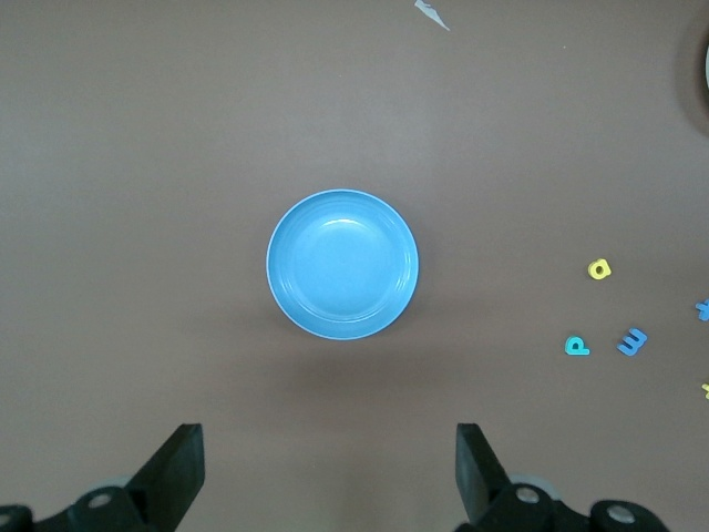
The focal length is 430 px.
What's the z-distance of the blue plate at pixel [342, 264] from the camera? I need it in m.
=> ~0.574 metres.
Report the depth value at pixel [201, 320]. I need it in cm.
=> ~59.5 centimetres.
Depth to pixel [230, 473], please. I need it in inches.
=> ~24.7 inches.
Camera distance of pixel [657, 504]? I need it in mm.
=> ~628 millimetres.
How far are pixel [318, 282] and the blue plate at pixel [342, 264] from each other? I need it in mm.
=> ~41 millimetres.
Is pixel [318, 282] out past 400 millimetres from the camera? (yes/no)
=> Yes.
